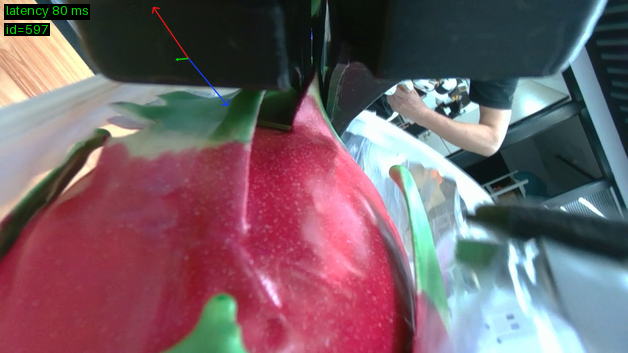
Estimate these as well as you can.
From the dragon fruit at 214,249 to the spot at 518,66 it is 2.2 inches.
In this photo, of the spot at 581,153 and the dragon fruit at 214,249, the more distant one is the spot at 581,153.
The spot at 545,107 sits 166.3 inches from the camera.
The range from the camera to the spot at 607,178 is 164.6 inches.
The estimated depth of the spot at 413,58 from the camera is 1.3 inches.
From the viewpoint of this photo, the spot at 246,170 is 2.8 inches away.
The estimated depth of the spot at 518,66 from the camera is 1.3 inches.
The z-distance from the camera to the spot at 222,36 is 1.2 inches.
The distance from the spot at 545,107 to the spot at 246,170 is 206.9 inches.
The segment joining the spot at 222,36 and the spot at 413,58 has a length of 0.8 inches.
